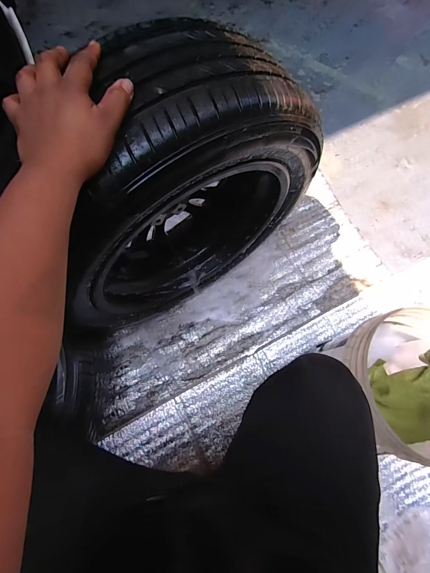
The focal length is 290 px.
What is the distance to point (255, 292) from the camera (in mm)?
981

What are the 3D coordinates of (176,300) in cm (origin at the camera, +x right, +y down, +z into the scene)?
(-12.0, 4.5, 88.9)

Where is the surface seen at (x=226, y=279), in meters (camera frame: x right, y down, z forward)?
(0.041, -0.025, 0.981)

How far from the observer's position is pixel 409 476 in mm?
801

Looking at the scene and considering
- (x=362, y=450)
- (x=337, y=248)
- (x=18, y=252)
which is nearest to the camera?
(x=18, y=252)

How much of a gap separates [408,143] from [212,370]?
4.452 feet

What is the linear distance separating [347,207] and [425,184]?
0.406m

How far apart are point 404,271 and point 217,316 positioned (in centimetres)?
72.5

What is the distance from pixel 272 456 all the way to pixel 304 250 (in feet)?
2.569

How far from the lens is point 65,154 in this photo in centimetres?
27.2

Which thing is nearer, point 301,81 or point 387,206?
point 387,206

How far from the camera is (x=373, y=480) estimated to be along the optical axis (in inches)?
15.79

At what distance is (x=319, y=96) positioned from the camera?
1382 mm

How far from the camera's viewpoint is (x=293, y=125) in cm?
41.6

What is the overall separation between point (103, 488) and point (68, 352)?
32.5 centimetres

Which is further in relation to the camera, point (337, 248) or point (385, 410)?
point (337, 248)

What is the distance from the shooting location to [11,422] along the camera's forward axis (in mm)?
197

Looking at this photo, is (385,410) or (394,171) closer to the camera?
(385,410)

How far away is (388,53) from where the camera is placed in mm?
1549

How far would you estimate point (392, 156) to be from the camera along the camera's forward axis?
1.283 m

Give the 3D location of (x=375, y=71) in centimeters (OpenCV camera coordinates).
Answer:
(83.7, -112.3, 149.4)

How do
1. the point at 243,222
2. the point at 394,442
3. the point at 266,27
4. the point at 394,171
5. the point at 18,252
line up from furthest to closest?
1. the point at 266,27
2. the point at 394,171
3. the point at 243,222
4. the point at 394,442
5. the point at 18,252

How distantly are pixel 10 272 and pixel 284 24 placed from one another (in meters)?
2.067
